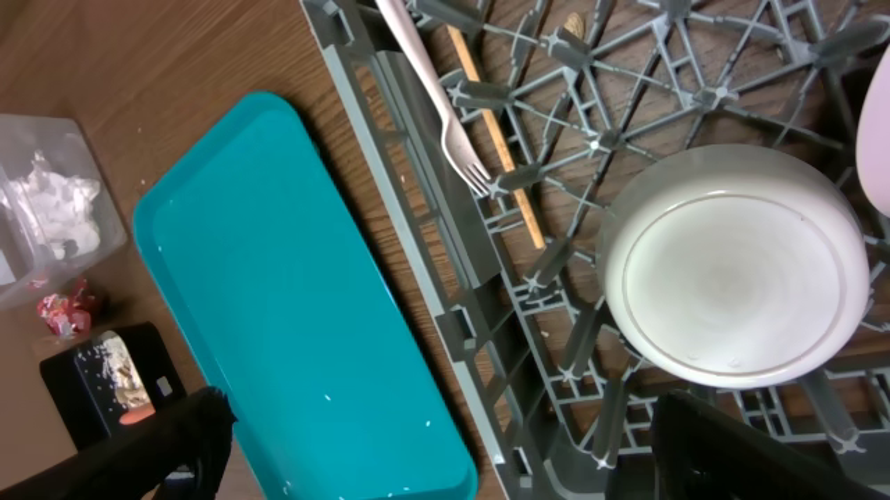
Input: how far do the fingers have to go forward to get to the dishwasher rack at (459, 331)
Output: roughly 15.3 cm
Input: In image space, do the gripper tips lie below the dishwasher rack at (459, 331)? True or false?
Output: true
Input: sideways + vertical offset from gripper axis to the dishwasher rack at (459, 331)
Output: right by 1.0 cm and down by 8.6 cm
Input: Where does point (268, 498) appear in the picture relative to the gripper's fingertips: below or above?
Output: below
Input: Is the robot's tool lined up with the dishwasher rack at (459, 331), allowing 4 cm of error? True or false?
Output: false
